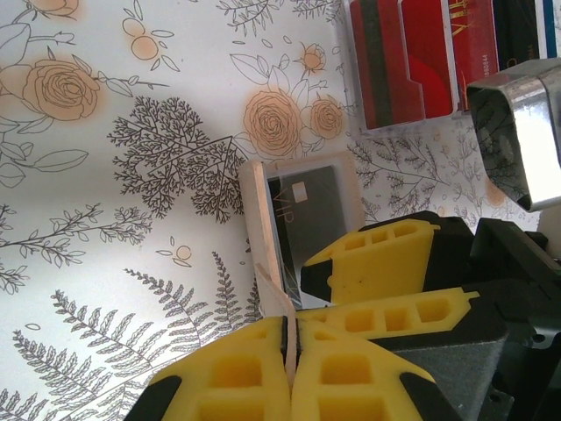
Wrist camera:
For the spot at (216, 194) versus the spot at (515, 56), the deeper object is the spot at (515, 56).
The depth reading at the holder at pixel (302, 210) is 7.6 inches.
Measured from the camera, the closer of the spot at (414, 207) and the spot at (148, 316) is the spot at (148, 316).
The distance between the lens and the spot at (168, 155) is 6.7 inches.
